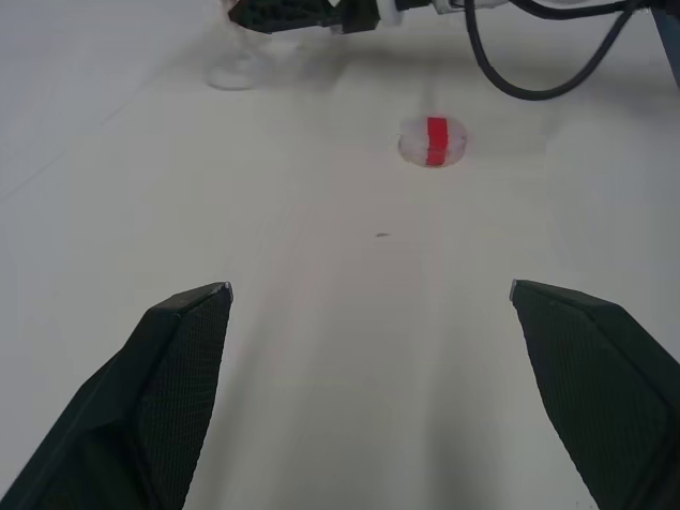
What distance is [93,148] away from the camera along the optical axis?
286 millimetres

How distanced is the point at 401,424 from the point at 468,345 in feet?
0.146

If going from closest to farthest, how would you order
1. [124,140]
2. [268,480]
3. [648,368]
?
[648,368] < [268,480] < [124,140]

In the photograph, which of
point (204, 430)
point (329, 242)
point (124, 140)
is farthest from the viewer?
point (124, 140)

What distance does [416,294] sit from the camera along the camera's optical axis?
19.7 centimetres

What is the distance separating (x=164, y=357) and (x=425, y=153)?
228 mm

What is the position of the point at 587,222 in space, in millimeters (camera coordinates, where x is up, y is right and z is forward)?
(17, 132, 223)

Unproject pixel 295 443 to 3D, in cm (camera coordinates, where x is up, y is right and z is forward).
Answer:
(-6.9, -1.6, 15.6)

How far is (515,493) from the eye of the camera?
0.141m

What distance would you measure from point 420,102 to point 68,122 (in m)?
0.258

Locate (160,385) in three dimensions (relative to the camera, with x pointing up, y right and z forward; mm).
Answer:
(-20, -28, 65)

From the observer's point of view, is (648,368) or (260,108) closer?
(648,368)

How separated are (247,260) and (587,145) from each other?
0.221 metres

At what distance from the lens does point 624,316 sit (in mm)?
74

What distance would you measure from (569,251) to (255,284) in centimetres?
15.6

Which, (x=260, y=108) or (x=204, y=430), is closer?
(x=204, y=430)

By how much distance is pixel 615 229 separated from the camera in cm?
21.9

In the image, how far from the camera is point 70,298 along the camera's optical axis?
202 mm

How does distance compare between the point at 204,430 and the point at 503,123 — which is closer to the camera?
the point at 204,430

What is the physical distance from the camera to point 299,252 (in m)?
0.216

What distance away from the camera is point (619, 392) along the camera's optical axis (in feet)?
0.213

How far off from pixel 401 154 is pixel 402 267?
0.297 feet

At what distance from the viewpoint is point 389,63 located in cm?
34.3
